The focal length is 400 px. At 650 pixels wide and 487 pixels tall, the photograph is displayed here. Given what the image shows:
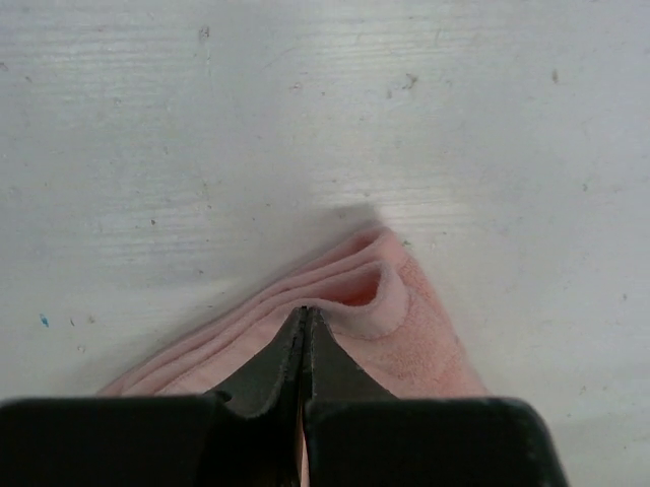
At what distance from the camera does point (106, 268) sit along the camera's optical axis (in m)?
0.163

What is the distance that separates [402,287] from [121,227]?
4.55 inches

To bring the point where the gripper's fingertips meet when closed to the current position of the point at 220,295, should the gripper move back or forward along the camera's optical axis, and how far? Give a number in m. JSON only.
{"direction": "forward", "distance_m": 0.027}

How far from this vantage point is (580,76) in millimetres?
159

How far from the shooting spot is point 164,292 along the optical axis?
0.561 feet

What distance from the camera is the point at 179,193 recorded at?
0.155 meters

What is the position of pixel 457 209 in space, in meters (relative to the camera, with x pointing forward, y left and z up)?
(0.175, -0.056, 0.017)

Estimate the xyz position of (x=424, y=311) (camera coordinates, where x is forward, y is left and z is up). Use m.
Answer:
(0.169, -0.040, -0.028)

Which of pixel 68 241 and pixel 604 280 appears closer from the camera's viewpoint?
pixel 68 241

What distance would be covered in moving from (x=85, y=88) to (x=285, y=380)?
12.4 cm

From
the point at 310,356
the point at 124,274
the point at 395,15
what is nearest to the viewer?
the point at 310,356

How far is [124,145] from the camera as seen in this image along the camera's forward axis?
145mm

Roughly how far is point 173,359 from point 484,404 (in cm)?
17.2

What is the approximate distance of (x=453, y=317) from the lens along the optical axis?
0.655 feet

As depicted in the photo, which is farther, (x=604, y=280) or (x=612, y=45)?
(x=604, y=280)

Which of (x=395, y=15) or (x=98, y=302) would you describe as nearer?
(x=395, y=15)

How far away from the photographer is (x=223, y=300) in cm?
17.7

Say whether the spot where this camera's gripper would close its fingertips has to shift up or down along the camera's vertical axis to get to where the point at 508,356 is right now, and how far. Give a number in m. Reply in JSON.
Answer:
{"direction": "down", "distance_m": 0.036}

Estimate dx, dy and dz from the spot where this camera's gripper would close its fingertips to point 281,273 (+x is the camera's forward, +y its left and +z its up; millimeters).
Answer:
(27, 14, 13)

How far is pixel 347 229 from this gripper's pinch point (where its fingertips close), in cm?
4.2

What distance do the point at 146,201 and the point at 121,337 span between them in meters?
0.067

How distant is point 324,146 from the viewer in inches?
6.12

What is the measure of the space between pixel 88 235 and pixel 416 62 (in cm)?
14.4

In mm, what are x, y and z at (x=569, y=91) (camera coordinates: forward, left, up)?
(161, -98, 64)

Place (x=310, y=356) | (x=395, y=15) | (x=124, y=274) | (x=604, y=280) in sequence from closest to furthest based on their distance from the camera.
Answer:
(x=310, y=356) < (x=395, y=15) < (x=124, y=274) < (x=604, y=280)

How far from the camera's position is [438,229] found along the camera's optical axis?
17.8 centimetres

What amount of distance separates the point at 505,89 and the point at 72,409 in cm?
17.2
